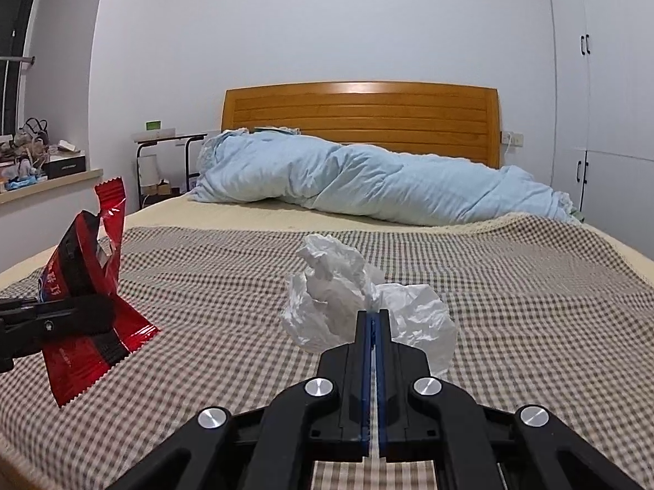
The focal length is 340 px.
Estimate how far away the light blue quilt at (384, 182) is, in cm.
111.4
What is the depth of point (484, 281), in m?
0.615
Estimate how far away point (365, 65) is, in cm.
199.8
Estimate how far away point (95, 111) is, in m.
1.399
